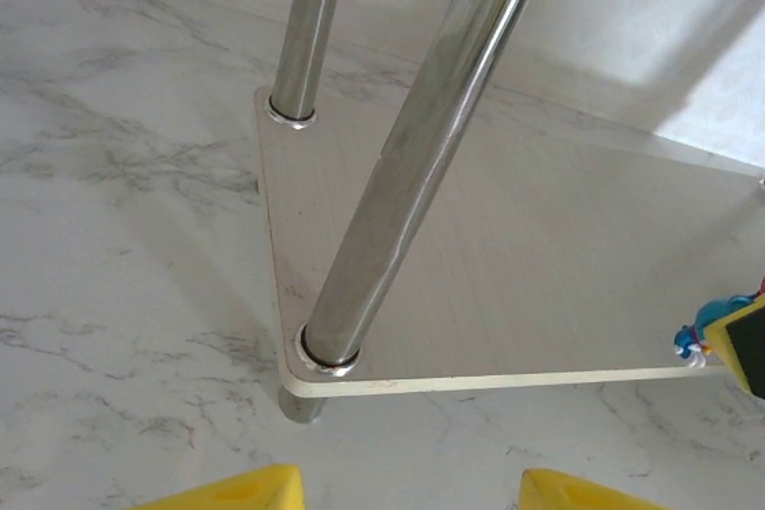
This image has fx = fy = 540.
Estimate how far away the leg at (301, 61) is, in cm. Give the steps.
Real size ≈ 2.3 cm
Edge pixels: (280, 57), (322, 65)
Size in the image = √((322 − 280)² + (65 − 57)²) = 43 px
Distance from the camera = focal length × real size ÷ size in the image = 540 × 2.3 ÷ 43 = 28.9 cm
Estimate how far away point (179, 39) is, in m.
0.42
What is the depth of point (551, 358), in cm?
29.0
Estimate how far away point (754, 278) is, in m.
0.41
